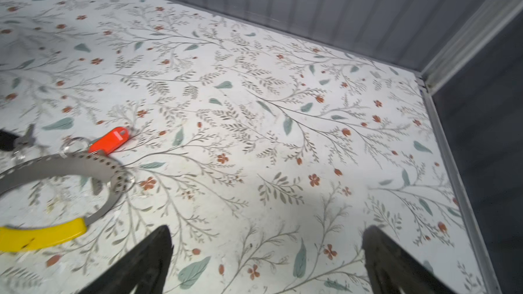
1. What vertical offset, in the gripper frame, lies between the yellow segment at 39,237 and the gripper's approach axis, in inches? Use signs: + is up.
-3.6
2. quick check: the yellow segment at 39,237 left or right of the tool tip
left
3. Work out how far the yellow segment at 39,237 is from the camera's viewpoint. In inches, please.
7.5
